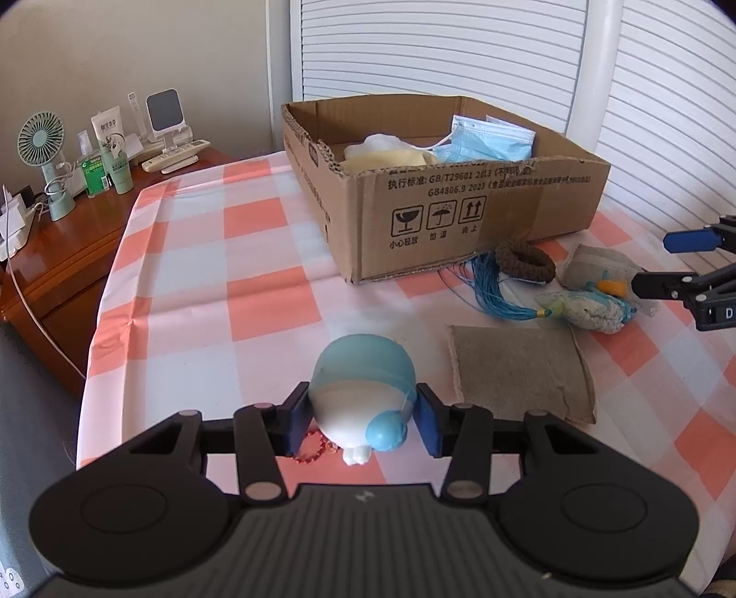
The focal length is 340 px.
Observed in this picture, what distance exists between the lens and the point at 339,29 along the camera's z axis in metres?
0.609

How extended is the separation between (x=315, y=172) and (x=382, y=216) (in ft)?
0.229

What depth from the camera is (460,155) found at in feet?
0.984

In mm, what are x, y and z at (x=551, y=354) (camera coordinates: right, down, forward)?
(102, 25, 166)

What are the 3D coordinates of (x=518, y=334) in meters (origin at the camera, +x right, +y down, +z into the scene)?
(0.084, 0.014, 0.175)

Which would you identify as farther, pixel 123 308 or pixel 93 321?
pixel 93 321

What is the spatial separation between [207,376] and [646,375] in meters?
0.276

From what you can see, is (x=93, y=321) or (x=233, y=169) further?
(x=93, y=321)

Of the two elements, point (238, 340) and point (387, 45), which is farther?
point (387, 45)

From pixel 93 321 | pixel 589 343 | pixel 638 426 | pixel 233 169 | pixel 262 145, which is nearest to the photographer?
pixel 638 426

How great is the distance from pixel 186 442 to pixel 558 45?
61.9 cm

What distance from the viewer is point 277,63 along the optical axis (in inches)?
29.70

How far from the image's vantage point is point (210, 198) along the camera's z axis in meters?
0.312

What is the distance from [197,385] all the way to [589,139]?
1.798 ft

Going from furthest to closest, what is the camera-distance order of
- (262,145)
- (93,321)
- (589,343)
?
(262,145) > (93,321) > (589,343)

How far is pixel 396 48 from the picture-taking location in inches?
21.69

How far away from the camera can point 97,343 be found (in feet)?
0.600

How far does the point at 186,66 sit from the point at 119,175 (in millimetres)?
407

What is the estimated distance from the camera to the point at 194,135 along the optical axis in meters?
0.743

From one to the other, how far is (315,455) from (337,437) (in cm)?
3.3

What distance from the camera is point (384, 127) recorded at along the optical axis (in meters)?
0.391

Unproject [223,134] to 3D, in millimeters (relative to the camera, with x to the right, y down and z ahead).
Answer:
(-391, -485, 806)

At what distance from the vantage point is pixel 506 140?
11.69 inches
